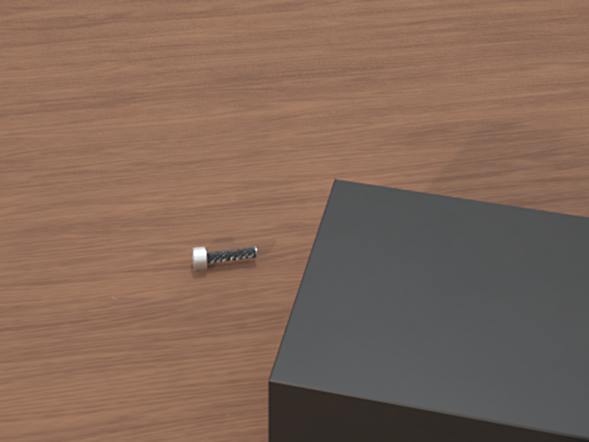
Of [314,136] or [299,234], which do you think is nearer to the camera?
[299,234]

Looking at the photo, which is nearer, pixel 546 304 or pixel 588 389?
pixel 588 389

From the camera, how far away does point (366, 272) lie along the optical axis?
0.553 metres

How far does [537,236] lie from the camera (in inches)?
22.71

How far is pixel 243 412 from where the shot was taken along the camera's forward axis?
603 millimetres

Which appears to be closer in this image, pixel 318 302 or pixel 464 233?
pixel 318 302

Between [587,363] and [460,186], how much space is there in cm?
27.4

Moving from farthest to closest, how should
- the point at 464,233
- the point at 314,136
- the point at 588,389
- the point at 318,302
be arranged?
the point at 314,136 → the point at 464,233 → the point at 318,302 → the point at 588,389

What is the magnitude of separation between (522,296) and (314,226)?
0.215 meters

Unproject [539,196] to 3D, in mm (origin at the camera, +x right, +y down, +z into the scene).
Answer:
(172, -17, 757)

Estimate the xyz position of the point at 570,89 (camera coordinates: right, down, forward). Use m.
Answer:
(0.220, -0.105, 0.864)

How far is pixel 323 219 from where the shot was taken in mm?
585

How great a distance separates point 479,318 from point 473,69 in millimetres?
400

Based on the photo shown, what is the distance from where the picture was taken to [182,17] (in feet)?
3.099

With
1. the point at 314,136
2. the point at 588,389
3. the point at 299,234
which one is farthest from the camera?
the point at 314,136

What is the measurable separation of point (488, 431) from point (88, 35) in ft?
1.854

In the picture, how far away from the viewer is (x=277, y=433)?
0.518 metres

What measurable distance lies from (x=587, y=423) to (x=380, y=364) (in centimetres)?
9.6

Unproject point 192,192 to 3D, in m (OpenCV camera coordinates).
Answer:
(-0.071, -0.020, 0.754)

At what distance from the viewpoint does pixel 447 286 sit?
1.789 feet

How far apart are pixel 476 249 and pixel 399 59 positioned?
1.181ft

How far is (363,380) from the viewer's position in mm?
496

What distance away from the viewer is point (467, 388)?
1.619 feet
